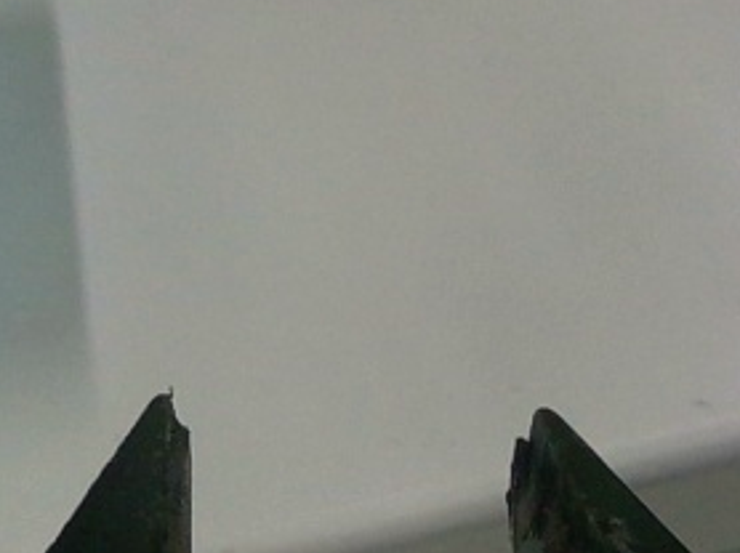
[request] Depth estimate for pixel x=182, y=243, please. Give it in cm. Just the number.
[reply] 42.8
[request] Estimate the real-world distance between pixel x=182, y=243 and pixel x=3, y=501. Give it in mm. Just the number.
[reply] 128
